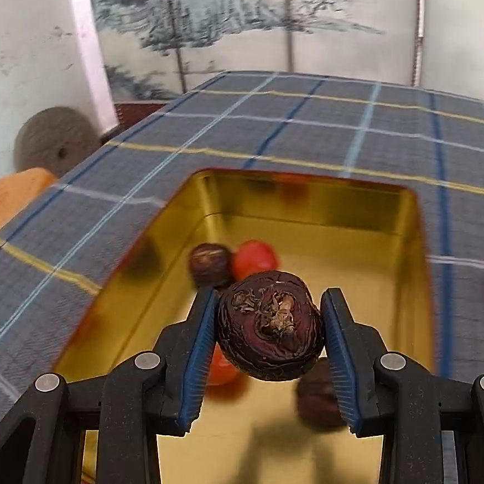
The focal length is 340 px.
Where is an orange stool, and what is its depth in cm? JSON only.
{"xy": [6, 196], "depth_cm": 68.1}
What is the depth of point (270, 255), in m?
0.226
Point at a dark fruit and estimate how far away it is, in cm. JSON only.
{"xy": [267, 331], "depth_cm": 9.5}
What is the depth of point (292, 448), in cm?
14.4
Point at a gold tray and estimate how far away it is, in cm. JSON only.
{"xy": [249, 480], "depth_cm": 13.0}
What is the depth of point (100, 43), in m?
1.400
